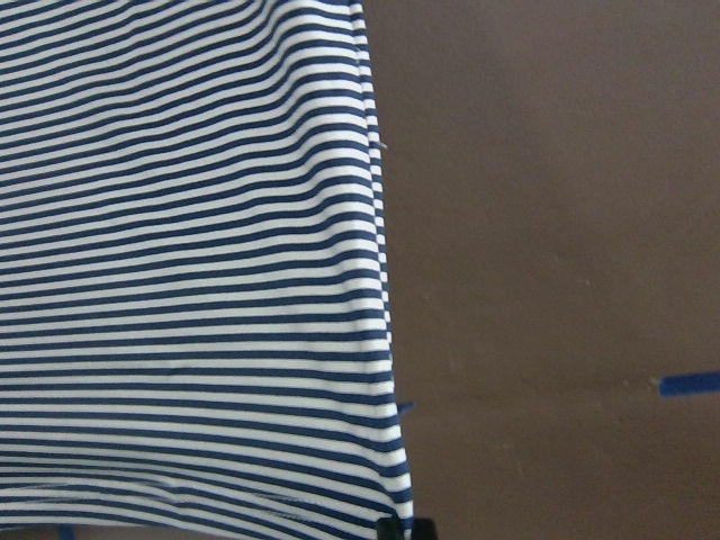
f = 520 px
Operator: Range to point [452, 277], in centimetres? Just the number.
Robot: 25.3
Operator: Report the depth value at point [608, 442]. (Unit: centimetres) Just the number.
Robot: 25.6
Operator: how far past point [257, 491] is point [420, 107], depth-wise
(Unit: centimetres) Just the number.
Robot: 4.0
